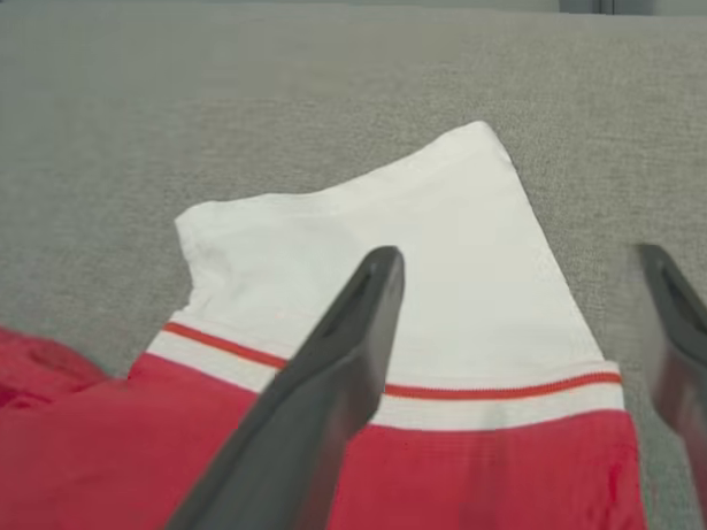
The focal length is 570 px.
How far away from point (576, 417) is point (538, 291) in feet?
0.155

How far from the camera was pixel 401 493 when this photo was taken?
0.173 metres

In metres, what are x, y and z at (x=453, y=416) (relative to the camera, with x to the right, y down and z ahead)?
(0.031, 0.047, 0.178)

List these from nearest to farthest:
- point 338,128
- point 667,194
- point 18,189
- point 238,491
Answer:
point 238,491 < point 667,194 < point 338,128 < point 18,189

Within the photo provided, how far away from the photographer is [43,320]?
26.7 cm

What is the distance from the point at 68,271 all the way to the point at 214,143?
8.2 centimetres

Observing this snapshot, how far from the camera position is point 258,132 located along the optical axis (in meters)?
0.285

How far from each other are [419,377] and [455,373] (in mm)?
12

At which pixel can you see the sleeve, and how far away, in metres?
(473, 299), 0.197 metres

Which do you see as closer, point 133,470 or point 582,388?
point 582,388

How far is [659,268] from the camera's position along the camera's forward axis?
0.088 m

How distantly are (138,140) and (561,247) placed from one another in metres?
0.219

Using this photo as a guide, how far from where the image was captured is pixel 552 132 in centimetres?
22.8

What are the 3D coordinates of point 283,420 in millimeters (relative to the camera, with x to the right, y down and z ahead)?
(-8, 19, 77)

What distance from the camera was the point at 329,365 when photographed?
0.085m

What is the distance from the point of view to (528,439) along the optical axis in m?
0.164

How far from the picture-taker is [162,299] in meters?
0.250

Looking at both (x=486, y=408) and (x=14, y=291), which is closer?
(x=486, y=408)
